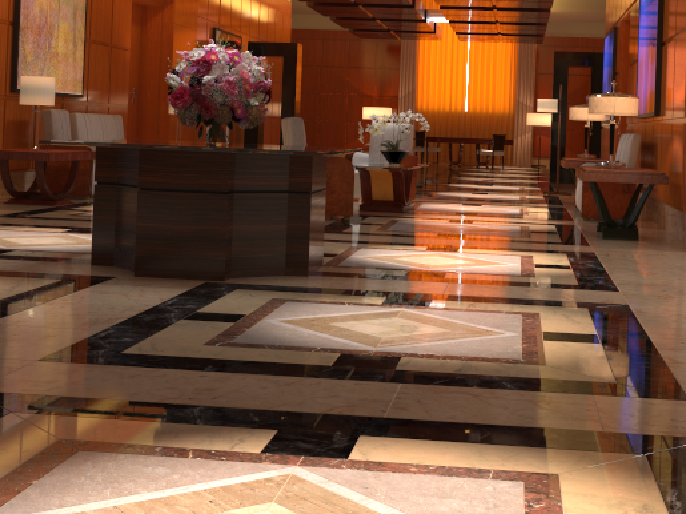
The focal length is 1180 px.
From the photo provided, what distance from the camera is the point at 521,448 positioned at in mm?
3375

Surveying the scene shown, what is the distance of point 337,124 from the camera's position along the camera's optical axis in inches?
1350

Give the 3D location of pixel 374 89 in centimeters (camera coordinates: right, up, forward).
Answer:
(93, 485, 3402)

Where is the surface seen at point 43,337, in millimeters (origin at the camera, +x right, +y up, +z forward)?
(-1185, -312, 4803)

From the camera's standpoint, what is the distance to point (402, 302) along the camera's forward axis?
607 centimetres

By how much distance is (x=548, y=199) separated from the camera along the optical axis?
1640 centimetres

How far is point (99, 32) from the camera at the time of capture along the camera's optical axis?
1526 centimetres

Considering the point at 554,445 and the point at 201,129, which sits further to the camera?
the point at 201,129

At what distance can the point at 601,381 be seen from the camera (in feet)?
14.1

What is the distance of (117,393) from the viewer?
12.7ft

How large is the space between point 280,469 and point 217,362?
1.36 m

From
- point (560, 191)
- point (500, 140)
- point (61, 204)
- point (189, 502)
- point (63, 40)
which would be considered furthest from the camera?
point (500, 140)

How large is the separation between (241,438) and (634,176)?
7.18m

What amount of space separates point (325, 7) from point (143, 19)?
19.7ft

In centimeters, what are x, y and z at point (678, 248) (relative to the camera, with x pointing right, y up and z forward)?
(275, 7, 962)

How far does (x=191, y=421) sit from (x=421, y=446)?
695 millimetres

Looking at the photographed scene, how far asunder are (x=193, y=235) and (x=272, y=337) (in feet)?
5.96

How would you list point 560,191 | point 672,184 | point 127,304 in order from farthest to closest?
1. point 560,191
2. point 672,184
3. point 127,304

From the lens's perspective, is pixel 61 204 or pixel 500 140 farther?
pixel 500 140

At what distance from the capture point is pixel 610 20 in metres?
18.9

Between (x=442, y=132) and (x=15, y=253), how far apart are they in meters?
26.8

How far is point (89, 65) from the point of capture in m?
15.0

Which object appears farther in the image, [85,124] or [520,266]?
[85,124]
